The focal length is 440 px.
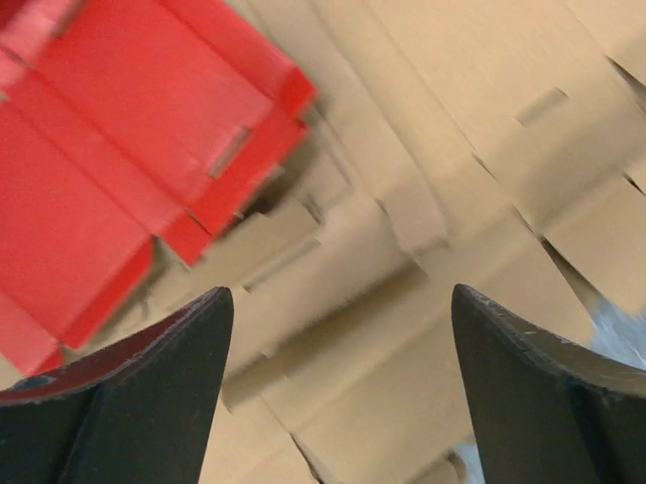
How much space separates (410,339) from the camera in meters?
0.244

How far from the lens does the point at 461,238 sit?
0.227 m

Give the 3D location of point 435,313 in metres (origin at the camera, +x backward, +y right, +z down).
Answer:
(-0.243, 0.064, 0.040)

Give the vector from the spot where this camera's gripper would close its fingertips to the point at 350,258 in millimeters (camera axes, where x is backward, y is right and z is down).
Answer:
(-93, 10, -10)

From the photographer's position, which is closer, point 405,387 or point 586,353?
point 586,353

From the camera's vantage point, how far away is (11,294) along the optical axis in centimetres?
24.8

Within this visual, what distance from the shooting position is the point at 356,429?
0.794ft

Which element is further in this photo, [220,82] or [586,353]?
[220,82]

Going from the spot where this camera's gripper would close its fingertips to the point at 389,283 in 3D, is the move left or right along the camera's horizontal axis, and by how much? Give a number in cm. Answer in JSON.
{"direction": "right", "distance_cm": 3.1}

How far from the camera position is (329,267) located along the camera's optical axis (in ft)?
0.802

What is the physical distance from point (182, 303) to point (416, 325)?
0.438 ft

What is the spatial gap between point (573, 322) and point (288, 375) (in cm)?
15.8

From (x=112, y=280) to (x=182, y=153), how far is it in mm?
80

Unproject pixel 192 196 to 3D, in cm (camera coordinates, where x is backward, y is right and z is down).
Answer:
(-24.3, -7.1, -2.5)

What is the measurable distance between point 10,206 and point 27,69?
0.257 ft

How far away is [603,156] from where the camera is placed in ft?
0.766

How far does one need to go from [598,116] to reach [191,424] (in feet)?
0.823

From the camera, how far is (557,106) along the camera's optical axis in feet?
0.777

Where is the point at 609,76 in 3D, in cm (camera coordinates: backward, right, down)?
(-23.2, 15.8, -9.2)

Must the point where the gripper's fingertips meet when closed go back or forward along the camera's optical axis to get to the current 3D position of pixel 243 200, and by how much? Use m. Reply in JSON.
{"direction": "forward", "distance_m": 0.080}

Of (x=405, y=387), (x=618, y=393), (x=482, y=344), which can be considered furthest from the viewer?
(x=405, y=387)

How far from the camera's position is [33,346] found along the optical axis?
0.805 feet

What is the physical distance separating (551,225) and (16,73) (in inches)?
12.34

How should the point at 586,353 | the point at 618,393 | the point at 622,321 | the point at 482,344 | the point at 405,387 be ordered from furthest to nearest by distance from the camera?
the point at 622,321 > the point at 405,387 > the point at 482,344 > the point at 586,353 > the point at 618,393

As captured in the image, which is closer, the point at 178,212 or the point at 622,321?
the point at 178,212

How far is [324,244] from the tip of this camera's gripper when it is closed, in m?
0.096

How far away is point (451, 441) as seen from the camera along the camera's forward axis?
227mm
